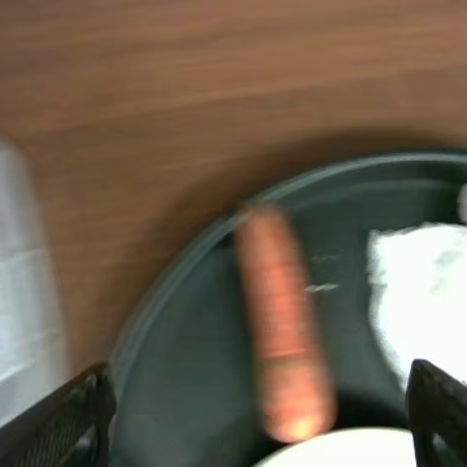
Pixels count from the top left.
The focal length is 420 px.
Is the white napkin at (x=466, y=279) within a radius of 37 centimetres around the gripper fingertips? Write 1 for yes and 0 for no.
1

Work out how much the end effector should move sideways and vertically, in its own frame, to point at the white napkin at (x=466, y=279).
right by 10.9 centimetres; down by 5.0 centimetres

